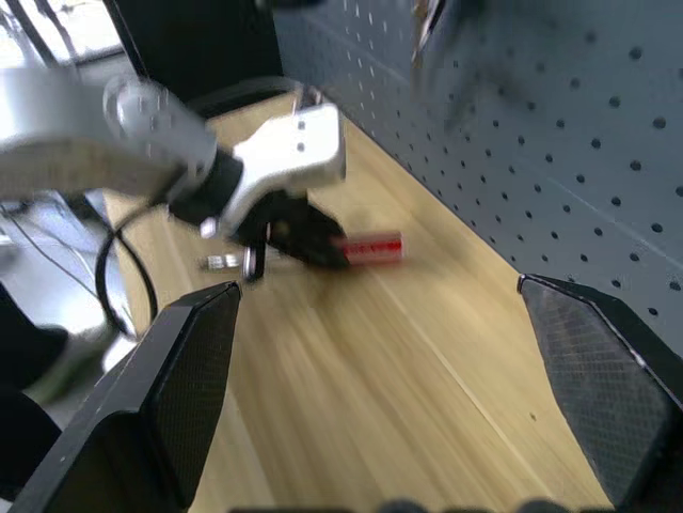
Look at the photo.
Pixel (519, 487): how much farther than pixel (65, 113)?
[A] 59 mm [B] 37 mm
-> B
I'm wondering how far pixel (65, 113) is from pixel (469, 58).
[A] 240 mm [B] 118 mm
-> A
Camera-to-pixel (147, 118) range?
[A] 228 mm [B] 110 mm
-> A
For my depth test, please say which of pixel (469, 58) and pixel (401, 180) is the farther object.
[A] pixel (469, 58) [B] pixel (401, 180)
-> B
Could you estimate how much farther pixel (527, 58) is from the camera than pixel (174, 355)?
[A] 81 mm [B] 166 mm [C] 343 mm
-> B
